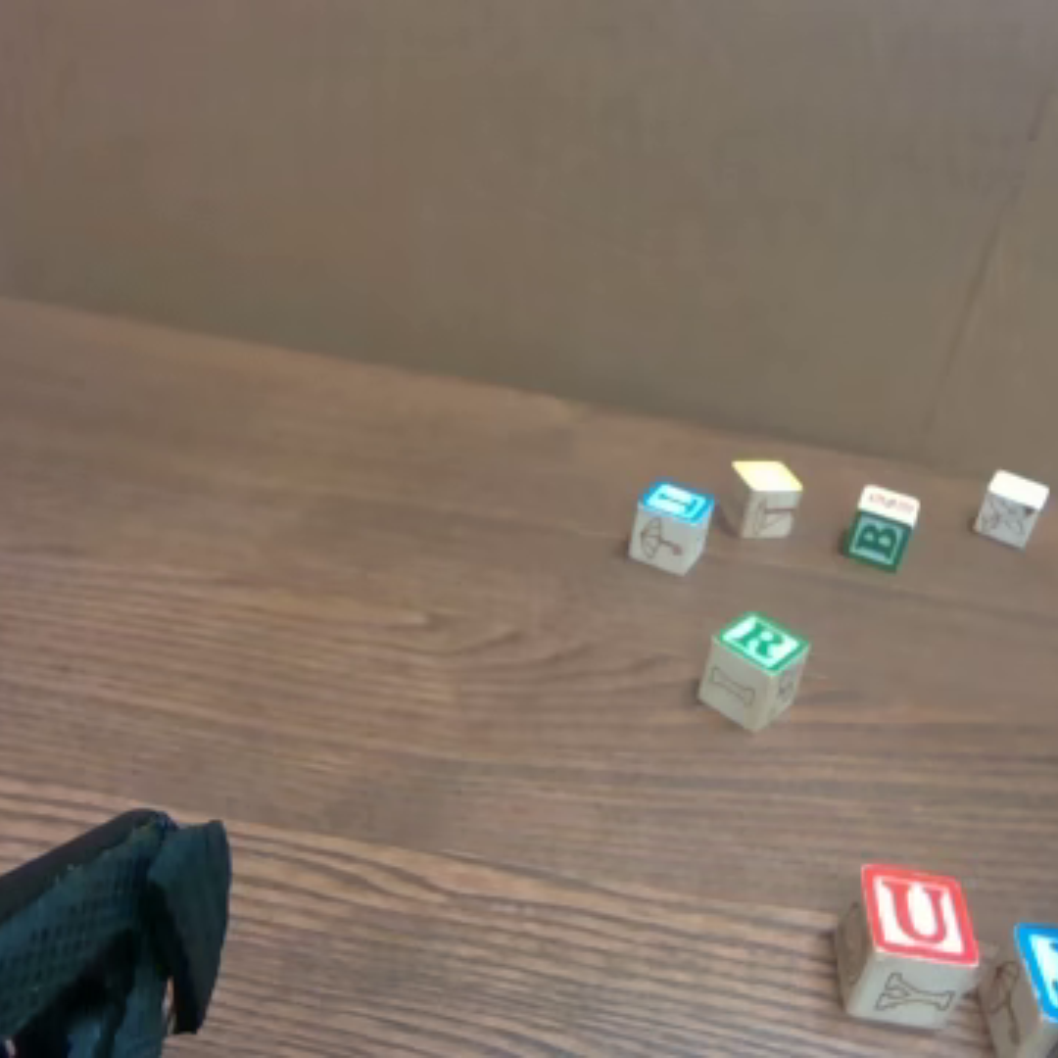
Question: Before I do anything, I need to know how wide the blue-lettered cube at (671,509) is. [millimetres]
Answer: 35 mm.

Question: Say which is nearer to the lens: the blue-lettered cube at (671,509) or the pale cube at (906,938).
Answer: The pale cube.

